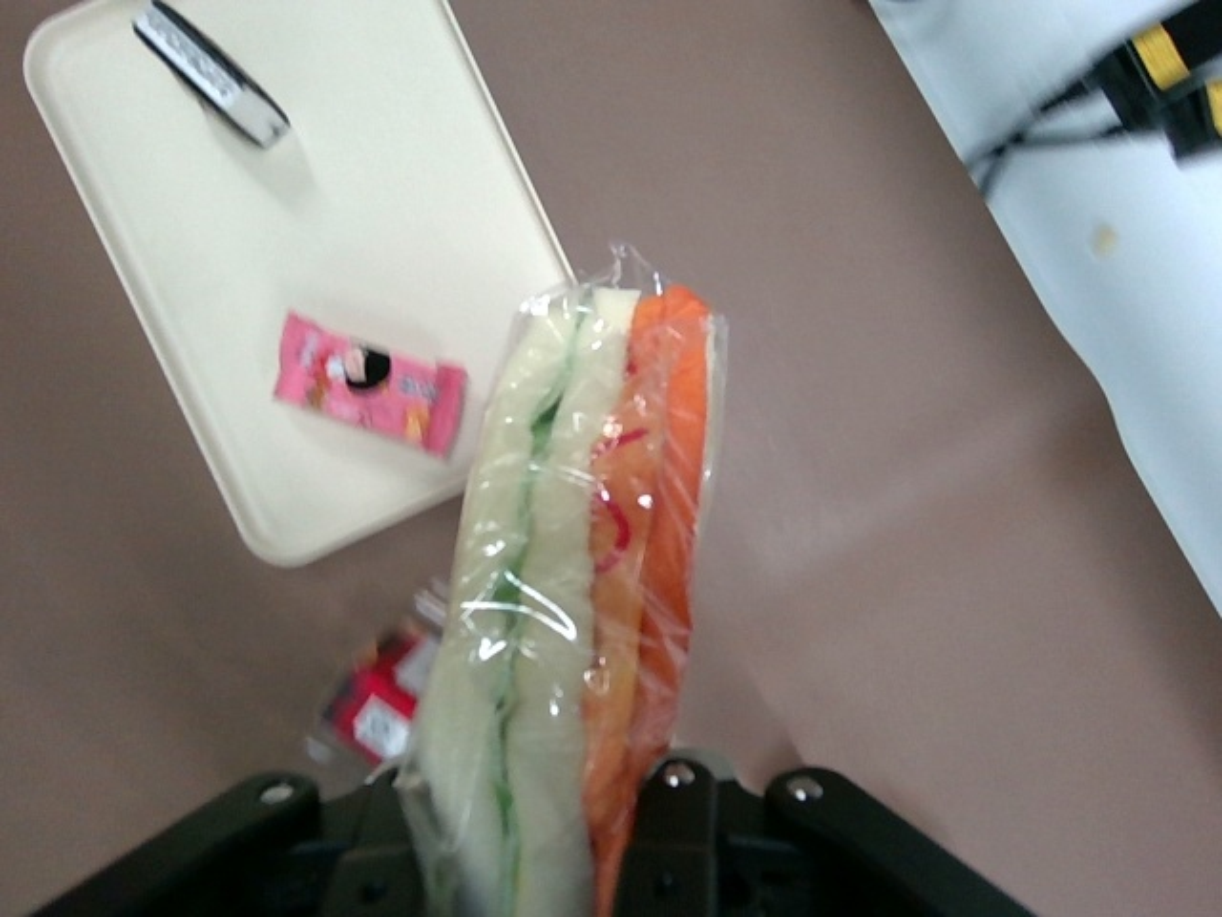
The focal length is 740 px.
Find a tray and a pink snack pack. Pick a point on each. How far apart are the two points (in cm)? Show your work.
Tray: at (392, 220), depth ≈ 47.7 cm
Pink snack pack: at (367, 386), depth ≈ 44.5 cm
Gap across the image ≈ 11.2 cm
Depth gap = 47.7 - 44.5 = 3.2 cm
Total distance = sqrt(gap across the image^2 + depth gap^2) = sqrt(11.2^2 + 3.2^2) = 11.6 cm
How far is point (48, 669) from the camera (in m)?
0.488
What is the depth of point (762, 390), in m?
0.483
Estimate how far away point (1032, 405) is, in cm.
48.4
